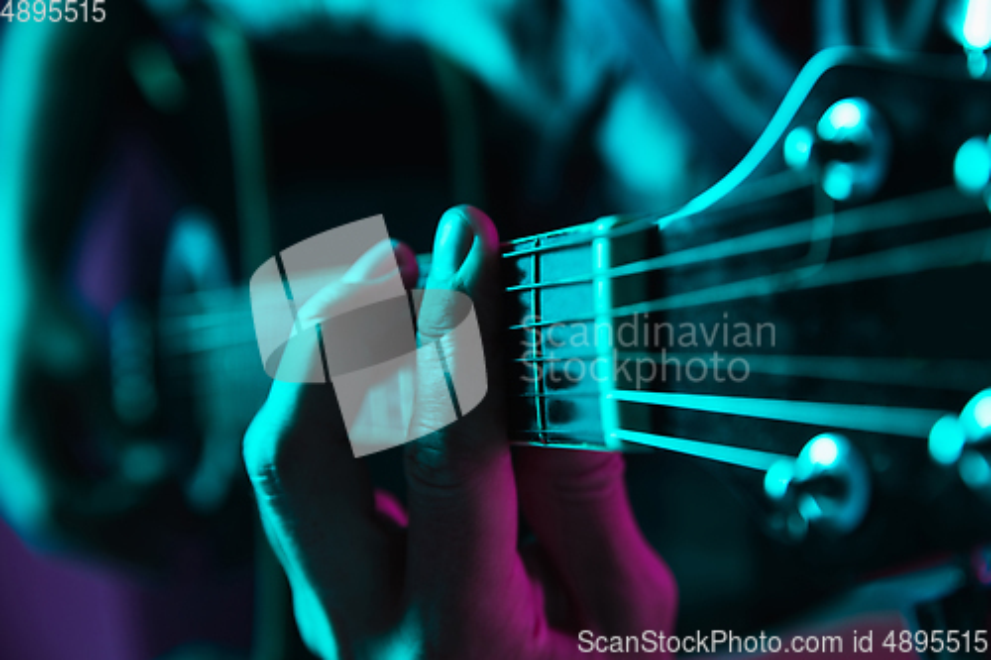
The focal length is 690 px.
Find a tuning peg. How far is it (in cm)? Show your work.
Pixel: (843, 149)
Edge pixels: (785, 151), (890, 149)
Apparent span = sqrt((890 - 785)**2 + (151 - 149)**2) = 105 px
Physical span ~ 1.8 cm
Depth = focal length * physical span / apparent span = 690 * 1.8 / 105 = 11.8 cm
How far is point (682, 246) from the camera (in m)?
0.143
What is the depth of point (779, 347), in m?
0.129
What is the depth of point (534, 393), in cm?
16.9
